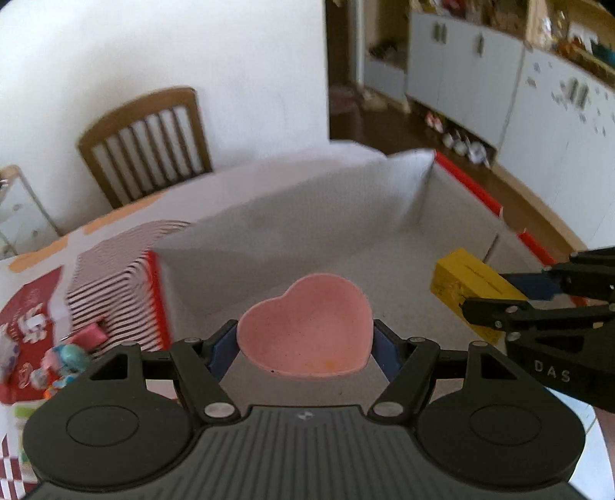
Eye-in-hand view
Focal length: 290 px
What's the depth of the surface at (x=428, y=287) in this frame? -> Around 0.269 meters.
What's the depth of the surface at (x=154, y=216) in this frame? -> Around 0.362 meters.
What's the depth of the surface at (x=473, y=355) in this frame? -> Around 0.079 meters.
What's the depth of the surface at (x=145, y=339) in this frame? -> Around 0.245 meters.
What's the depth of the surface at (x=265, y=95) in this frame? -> Around 0.952 meters.
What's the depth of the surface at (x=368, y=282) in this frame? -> Around 0.278 meters.
